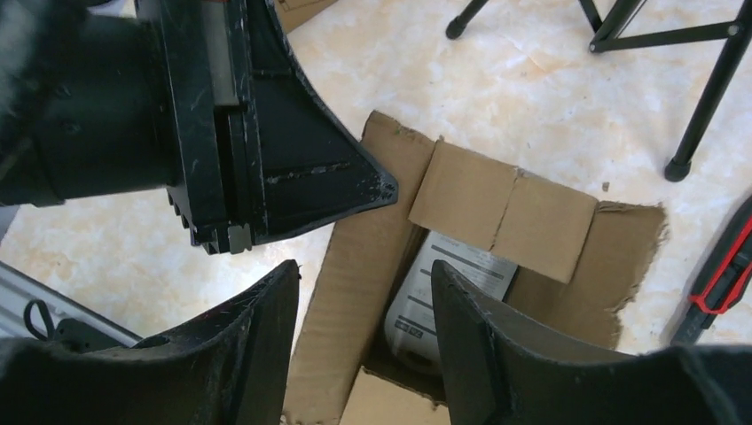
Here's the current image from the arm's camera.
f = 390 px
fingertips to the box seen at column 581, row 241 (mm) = 122
